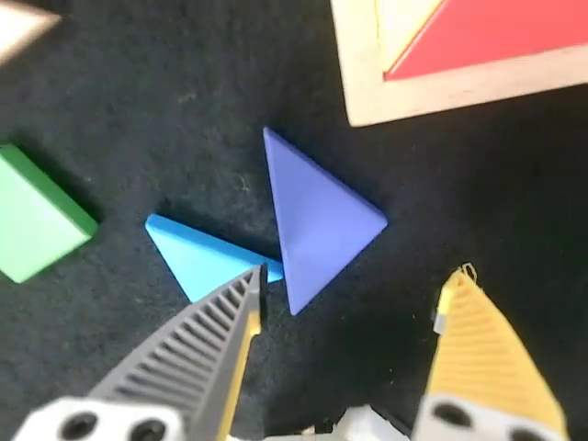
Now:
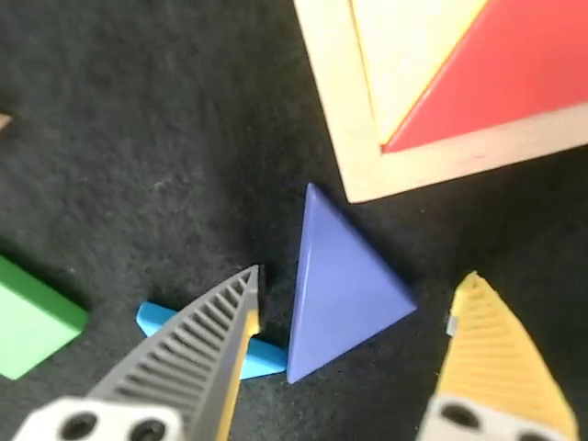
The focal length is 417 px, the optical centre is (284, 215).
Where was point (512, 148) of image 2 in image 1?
[495, 86]
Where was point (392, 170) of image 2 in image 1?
[392, 98]
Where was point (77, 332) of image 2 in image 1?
[87, 236]
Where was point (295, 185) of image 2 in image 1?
[304, 108]
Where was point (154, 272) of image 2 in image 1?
[166, 186]
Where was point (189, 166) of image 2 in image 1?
[211, 82]
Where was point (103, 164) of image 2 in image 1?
[133, 73]
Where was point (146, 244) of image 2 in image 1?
[162, 158]
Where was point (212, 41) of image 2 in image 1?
out of view
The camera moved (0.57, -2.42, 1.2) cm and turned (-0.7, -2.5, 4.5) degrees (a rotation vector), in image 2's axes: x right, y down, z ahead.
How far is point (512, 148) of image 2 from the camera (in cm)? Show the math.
In image 1: (495, 86)
Lens distortion: small
With the camera's turn undone = (495, 86) rotated by (0.7, 2.5, -4.5) degrees = (508, 60)
Shift in y = 60 - 148 = -88 px
Pixels from centre = 60 - 215 = -155 px
Depth = (focal length * move down - pixels from centre * move ahead) / shift = (417 * (-2.42) - (-155) * 1.2) / (-88) = (-1009.14 - (-186)) / (-88) = -823.14 / (-88) = 9.4 cm
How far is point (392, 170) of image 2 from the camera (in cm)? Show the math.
In image 1: (392, 98)
Lens distortion: small
With the camera's turn undone = (392, 98) rotated by (0.7, 2.5, -4.5) degrees = (402, 82)
Shift in y = 82 - 170 = -88 px
Pixels from centre = 82 - 215 = -133 px
Depth = (focal length * move down - pixels from centre * move ahead) / shift = (417 * (-2.42) - (-133) * 1.2) / (-88) = (-1009.14 - (-159.6)) / (-88) = -849.54 / (-88) = 9.7 cm
